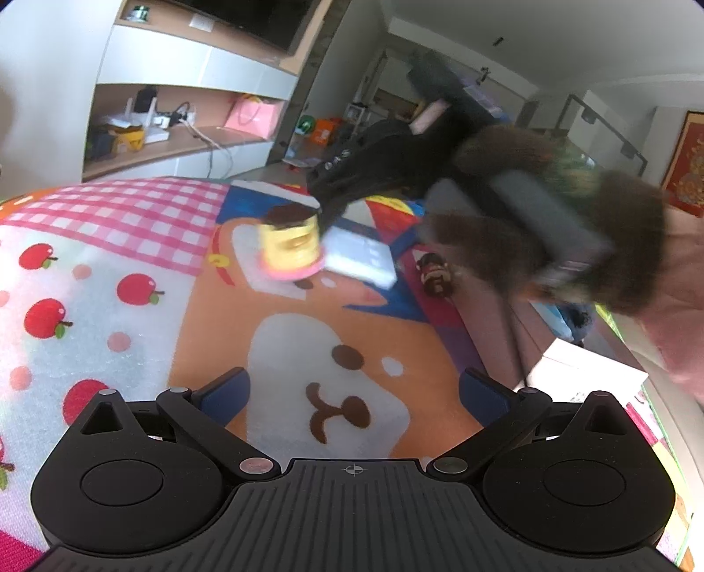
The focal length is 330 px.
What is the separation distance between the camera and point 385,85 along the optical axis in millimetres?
4983

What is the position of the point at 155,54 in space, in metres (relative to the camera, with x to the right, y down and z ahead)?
(-0.679, -0.812, 0.760)

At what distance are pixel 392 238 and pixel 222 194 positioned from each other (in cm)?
21.9

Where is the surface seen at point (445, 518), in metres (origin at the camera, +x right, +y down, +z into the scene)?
(0.016, 0.039, 0.045)

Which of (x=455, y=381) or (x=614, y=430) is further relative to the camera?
(x=455, y=381)

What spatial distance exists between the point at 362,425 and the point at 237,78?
5.667 ft

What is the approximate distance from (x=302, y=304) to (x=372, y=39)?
520.2 cm

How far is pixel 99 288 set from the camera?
0.512 feet

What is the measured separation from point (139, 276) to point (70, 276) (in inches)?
1.97

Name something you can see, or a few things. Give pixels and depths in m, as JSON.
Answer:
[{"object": "patchwork play mat", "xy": [145, 281], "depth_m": 0.182}, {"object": "open wood-lined shelf", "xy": [176, 132], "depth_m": 1.365}, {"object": "pink gift bag", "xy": [253, 112], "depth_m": 1.839}, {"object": "dark television screen", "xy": [263, 22], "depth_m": 1.311}]

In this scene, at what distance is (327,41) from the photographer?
206.1 centimetres

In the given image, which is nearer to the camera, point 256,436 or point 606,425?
point 606,425

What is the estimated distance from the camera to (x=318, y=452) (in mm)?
142

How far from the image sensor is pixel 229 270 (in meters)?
0.233

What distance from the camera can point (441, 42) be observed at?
4.126 meters

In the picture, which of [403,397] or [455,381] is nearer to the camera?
[403,397]

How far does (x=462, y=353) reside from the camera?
26.3 cm

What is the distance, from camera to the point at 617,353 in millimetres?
283
